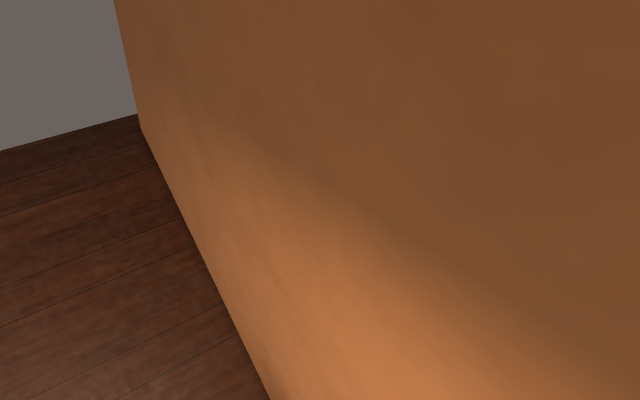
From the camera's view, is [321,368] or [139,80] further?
[139,80]

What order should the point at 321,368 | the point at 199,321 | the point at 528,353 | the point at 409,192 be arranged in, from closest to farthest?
the point at 528,353, the point at 409,192, the point at 321,368, the point at 199,321

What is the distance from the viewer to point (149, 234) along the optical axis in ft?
6.62

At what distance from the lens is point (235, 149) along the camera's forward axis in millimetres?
907

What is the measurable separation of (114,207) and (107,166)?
0.23 metres

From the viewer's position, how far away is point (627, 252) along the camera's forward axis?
10.46 inches

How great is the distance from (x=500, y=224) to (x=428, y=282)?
0.471 ft

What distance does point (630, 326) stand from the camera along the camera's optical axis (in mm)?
282

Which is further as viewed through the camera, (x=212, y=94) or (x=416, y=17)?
(x=212, y=94)

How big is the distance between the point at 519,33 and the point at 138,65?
5.177 feet

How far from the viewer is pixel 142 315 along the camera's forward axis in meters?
1.86

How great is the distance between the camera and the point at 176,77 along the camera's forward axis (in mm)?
1123

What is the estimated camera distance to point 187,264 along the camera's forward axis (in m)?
2.01

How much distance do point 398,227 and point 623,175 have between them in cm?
25.0

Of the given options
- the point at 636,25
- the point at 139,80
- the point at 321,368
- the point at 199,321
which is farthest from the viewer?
the point at 199,321

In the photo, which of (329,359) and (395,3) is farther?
(329,359)

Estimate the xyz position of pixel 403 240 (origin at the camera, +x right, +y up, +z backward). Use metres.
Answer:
(0.096, -0.047, -0.479)

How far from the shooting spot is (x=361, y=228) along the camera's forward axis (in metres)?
0.55

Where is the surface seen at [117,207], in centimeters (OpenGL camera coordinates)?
(-99.0, -3.7, -203.3)

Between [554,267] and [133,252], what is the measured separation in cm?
196.9

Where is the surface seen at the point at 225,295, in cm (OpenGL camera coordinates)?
(-42.0, -42.4, -184.7)

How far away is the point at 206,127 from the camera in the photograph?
104.8 cm

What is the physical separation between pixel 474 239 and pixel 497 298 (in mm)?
59
